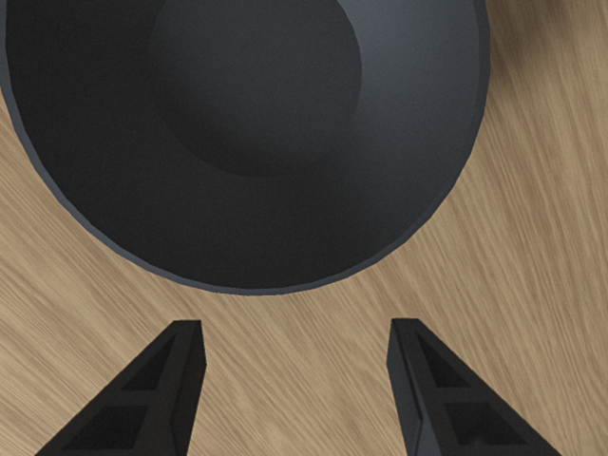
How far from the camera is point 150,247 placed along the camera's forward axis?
0.531 ft

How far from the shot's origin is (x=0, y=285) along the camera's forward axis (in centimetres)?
20.6

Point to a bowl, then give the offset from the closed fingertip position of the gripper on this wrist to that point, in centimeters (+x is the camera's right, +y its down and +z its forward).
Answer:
[247, 127], offset (-1.9, -5.7, 8.6)

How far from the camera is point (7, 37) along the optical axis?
12.4 centimetres

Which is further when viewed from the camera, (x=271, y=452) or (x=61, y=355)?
(x=271, y=452)

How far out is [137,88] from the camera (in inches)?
6.30

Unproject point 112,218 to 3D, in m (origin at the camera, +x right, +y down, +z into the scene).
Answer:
(-0.064, -0.003, 0.157)

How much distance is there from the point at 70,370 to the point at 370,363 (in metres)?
0.15

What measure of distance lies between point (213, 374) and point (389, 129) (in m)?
0.15

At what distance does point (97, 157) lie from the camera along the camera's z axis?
0.512ft

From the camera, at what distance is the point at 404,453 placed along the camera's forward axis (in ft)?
0.88

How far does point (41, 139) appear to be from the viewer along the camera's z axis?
14.0cm

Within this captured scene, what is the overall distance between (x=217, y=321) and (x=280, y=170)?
0.273 ft

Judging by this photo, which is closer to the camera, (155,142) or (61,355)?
(155,142)

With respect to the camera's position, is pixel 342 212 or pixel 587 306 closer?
pixel 342 212

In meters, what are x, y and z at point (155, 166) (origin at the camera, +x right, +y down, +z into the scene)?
(-0.054, -0.022, 0.169)

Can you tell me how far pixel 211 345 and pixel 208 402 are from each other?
40 mm

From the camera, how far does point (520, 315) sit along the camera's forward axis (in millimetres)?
221
